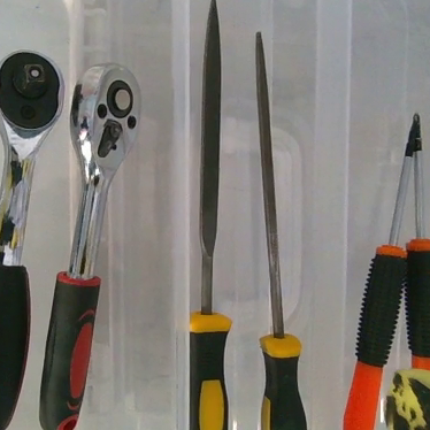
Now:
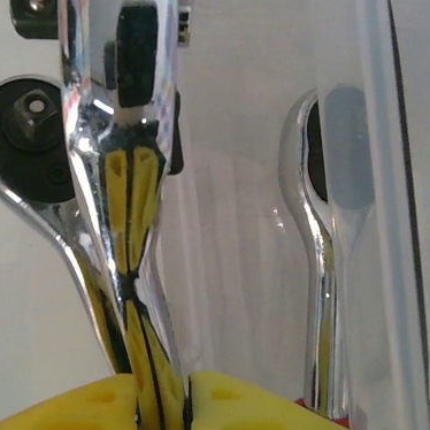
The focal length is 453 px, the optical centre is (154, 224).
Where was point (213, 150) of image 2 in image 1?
[150, 119]
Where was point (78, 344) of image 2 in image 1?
[38, 247]
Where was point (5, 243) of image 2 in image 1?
out of view
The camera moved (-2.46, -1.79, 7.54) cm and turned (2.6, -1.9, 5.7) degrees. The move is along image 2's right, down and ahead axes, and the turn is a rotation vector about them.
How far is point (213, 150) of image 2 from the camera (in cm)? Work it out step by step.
Match in image 1: (150, 119)
Lens distortion: small
Without the rotation = (150, 119) rotated by (-2.6, 1.9, -5.7) degrees = (156, 141)
Parallax in x = 156 - 213 = -57 px
Pixels from centre = 156 - 154 = 2 px
Depth = (focal length * move right - pixels from centre * move ahead) / parallax = (453 * (-2.46) - 2 * 7.54) / (-57) = (-1114.38 - 15.08) / (-57) = -1129.46 / (-57) = 19.8 cm
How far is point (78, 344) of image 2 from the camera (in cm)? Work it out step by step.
Match in image 1: (38, 247)
Lens distortion: small
Without the rotation = (38, 247) rotated by (-2.6, 1.9, -5.7) degrees = (57, 278)
Parallax in y = 278 - 344 = -66 px
Pixels from centre = 278 - 224 = 54 px
Depth = (focal length * move down - pixels from centre * move ahead) / parallax = (453 * (-1.79) - 54 * 7.54) / (-66) = (-810.87 - 407.16) / (-66) = -1218.03 / (-66) = 18.5 cm
